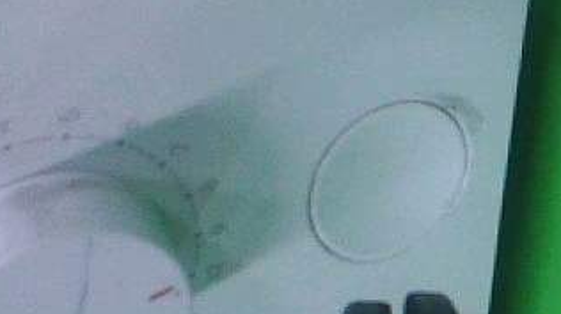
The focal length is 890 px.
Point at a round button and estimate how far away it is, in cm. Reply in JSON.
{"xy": [387, 183], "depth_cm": 16.6}
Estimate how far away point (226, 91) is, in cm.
14.3
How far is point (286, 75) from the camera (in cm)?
14.7
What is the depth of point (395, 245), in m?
0.17
